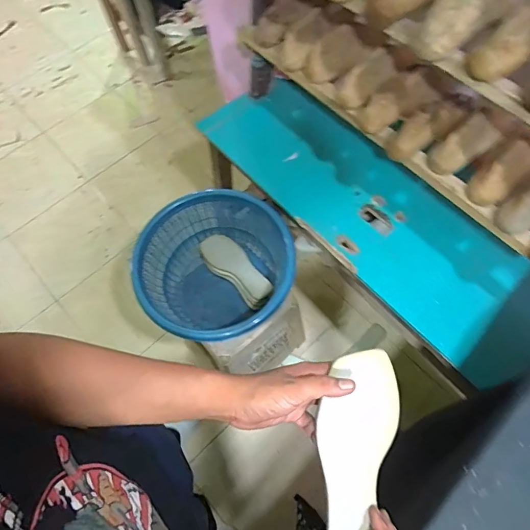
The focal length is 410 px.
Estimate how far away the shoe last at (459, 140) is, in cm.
72.7
